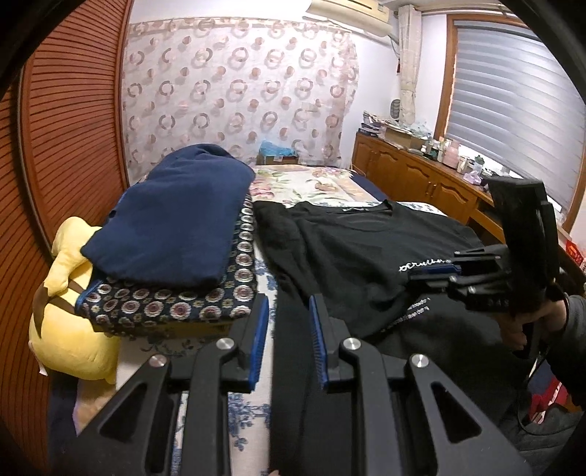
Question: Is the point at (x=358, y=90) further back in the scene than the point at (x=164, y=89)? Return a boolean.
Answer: true

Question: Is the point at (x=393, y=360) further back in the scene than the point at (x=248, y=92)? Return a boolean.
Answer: false

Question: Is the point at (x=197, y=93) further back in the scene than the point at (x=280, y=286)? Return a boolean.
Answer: true

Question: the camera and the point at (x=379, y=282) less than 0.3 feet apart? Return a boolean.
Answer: false

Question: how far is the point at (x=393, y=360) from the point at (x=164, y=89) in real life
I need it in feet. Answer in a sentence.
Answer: A straight line from the point at (x=164, y=89) to the point at (x=393, y=360) would be 7.1 feet long.

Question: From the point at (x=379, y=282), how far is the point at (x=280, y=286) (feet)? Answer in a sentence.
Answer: The point at (x=379, y=282) and the point at (x=280, y=286) are 0.4 feet apart.

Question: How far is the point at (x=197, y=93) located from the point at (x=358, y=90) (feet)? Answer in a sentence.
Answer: Measured point to point, the point at (x=197, y=93) and the point at (x=358, y=90) are 5.1 feet apart.

